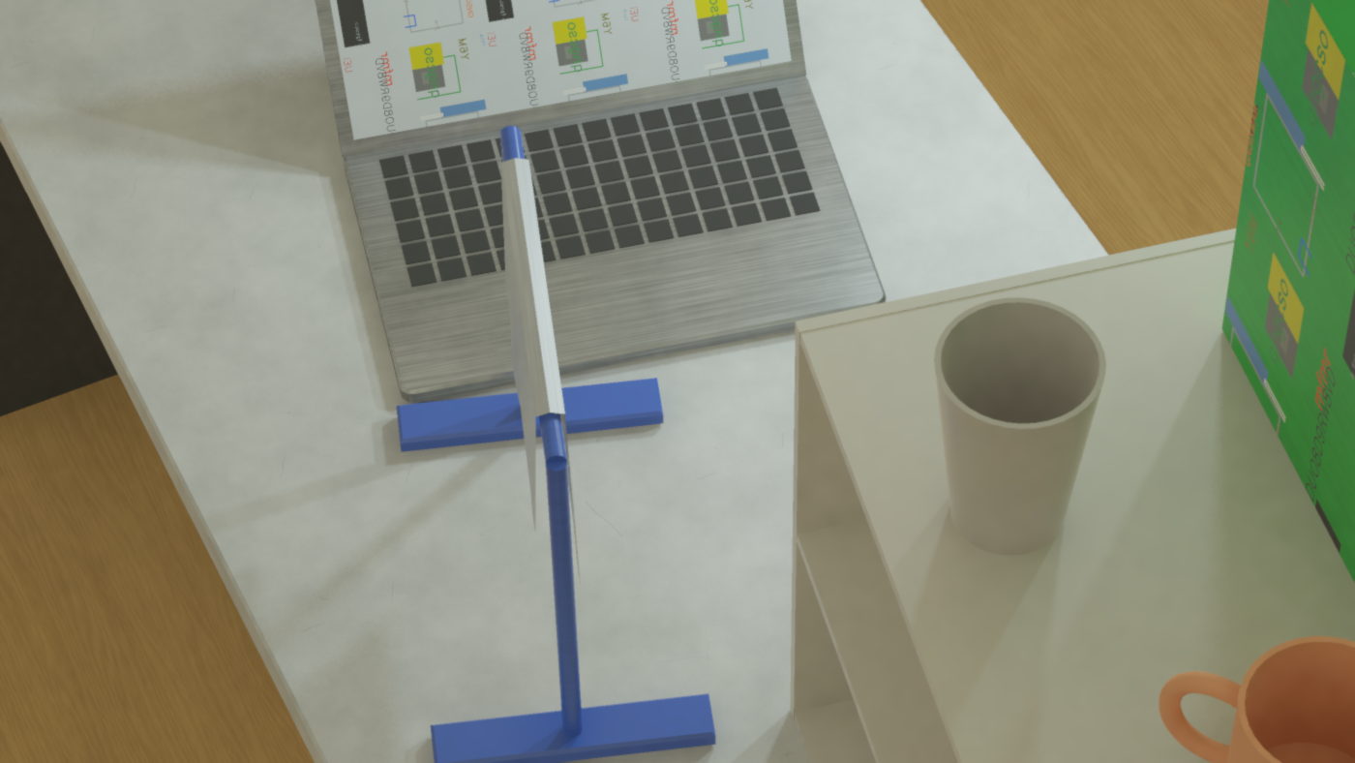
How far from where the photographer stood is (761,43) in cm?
252.8

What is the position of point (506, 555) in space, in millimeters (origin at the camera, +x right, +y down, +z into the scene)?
(-101, 103, 2304)

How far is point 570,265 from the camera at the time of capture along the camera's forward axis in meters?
2.434

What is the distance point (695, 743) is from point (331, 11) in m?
0.562

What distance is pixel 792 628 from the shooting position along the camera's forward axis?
7.107ft

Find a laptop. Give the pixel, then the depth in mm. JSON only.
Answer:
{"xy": [625, 171], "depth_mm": 2485}

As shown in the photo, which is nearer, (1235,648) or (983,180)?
(1235,648)

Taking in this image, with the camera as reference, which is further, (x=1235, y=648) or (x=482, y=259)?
(x=482, y=259)

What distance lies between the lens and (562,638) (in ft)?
6.999

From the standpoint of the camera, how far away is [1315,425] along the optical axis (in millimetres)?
1857

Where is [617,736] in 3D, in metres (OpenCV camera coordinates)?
(-0.034, 0.201, 2.205)

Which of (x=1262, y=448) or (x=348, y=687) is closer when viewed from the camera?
(x=1262, y=448)

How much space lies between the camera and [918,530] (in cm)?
188.2

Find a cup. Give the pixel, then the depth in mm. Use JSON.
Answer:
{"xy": [1020, 384], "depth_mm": 1864}

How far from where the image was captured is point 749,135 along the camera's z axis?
8.215 feet

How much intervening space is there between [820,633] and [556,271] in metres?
0.371

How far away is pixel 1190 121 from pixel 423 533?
1360 mm

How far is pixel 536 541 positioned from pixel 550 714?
0.134 meters

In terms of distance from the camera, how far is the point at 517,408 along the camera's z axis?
236.1 centimetres
